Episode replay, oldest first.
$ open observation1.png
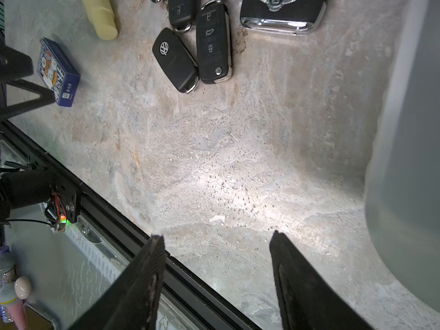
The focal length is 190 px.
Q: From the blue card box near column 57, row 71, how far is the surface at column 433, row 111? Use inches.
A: 18.2in.
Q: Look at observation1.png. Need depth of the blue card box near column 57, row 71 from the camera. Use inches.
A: 11.9in.
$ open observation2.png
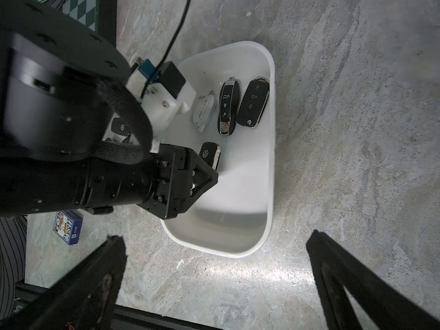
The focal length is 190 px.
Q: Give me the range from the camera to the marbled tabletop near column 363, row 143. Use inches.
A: 9.1in.
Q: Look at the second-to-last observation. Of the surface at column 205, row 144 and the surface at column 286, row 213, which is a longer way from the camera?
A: The surface at column 205, row 144.
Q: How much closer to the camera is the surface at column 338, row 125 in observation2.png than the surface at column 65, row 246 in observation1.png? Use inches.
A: 4.3in.
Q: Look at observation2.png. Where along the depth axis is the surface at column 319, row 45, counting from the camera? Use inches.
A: 10.6in.
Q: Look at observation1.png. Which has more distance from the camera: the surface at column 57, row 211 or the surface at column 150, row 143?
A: The surface at column 57, row 211.
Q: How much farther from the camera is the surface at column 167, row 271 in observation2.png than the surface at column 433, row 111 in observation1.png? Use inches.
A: 7.6in.
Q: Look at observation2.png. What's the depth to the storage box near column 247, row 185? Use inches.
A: 11.1in.
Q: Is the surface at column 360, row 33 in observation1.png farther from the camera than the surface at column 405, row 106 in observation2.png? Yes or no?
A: No.
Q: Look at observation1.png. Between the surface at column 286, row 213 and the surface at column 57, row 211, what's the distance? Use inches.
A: 16.1in.
